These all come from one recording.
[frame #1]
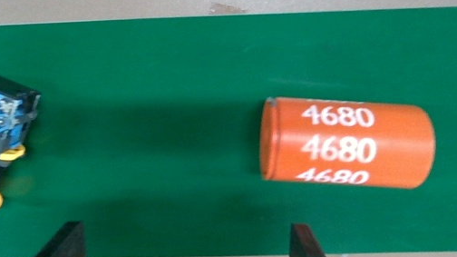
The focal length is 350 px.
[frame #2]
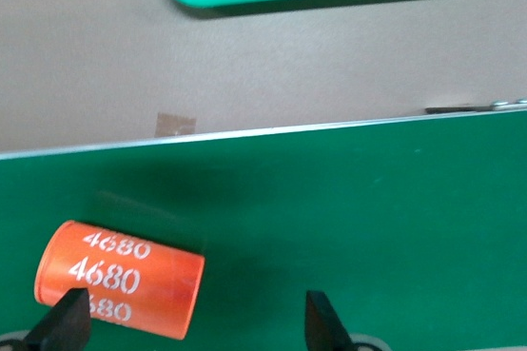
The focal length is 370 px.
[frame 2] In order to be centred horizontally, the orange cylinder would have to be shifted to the right.
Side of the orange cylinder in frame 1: right.
